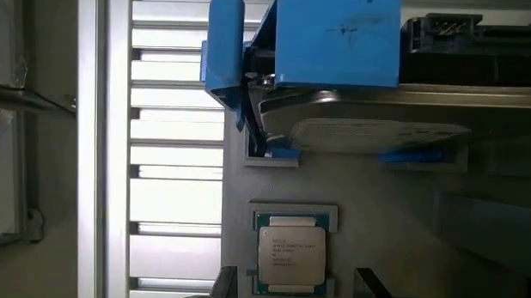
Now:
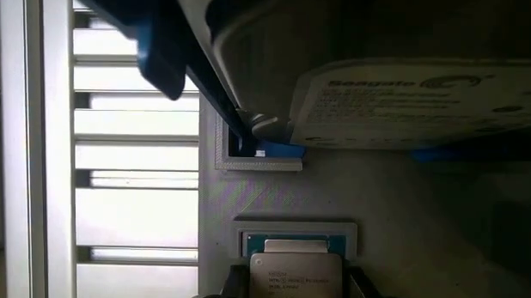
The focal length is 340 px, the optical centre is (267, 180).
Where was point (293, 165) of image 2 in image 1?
[292, 163]
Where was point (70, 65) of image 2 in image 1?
[128, 87]
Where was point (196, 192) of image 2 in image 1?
[220, 182]
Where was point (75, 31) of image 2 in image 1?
[132, 62]
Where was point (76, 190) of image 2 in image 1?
[131, 180]
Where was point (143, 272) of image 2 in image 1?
[179, 242]
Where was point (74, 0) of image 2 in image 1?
[133, 39]
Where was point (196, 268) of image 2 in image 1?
[219, 239]
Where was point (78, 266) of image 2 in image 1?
[131, 237]
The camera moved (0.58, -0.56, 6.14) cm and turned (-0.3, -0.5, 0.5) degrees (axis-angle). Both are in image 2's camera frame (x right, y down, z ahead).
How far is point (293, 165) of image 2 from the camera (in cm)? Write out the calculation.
In image 1: (292, 163)
Lens distortion: small
Without the rotation = (292, 163) rotated by (0.3, 0.5, -0.5) degrees = (295, 161)
Disparity in y = 161 - 165 = -4 px, too small to triangulate
Depth by eye ≈ 12.5 cm
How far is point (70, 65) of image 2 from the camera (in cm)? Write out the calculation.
In image 1: (128, 87)
Lens distortion: small
Without the rotation = (128, 87) rotated by (0.3, 0.5, -0.5) degrees = (130, 87)
Disparity in x = 130 - 70 = 60 px
Pixels from centre = 130 - 267 = -137 px
Depth = (focal length · move right - pixels from centre · move ahead) / disparity = (340 · 0.58 - (-137) · 6.14) / 60 = (197.2 - (-841.18)) / 60 = 1038.38 / 60 = 17.3 cm
